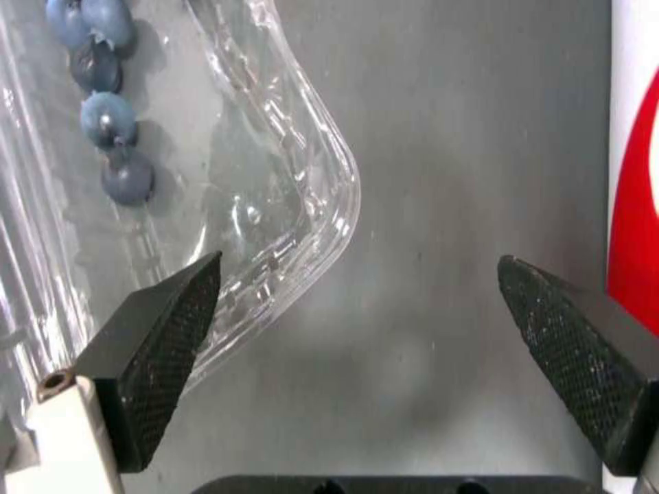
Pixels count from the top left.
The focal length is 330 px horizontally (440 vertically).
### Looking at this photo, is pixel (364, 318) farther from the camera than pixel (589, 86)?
nope

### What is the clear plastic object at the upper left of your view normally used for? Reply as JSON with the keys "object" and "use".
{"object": "clear plastic container", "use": "holding and protecting food such as fruit"}

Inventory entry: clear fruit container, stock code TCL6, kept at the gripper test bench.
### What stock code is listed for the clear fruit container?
Stock code TCL6

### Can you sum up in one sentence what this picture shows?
It shows my open gripper over a grey surface, beside a see-through plastic container holding a few blueberries.

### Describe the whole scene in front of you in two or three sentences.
A clear plastic container with a few dark blue berries in it sits at the upper left on a plain grey surface. Two black, textured gripper fingers reach in from the left and right sides. Part of a red and white object is visible along the right edge.

